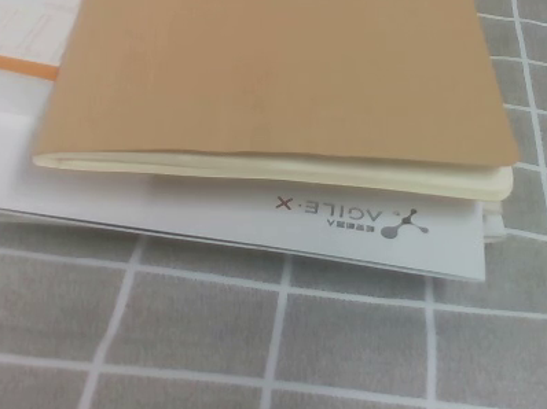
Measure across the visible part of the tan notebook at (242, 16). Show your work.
Actual size ≈ 13.9 cm
Endpoints: (83, 1), (484, 40)
Size in the image = √((484 − 83)² + (40 − 1)²) = 403 px
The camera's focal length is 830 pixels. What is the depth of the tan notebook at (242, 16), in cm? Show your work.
Distance = focal length × actual size / size in the image = 830 × 13.9 / 403 = 28.6 cm
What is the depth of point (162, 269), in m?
0.27
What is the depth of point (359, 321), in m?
0.26
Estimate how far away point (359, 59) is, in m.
0.28
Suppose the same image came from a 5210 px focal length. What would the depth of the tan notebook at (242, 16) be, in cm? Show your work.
Distance = focal length × actual size / size in the image = 5210 × 13.9 / 403 = 179.7 cm
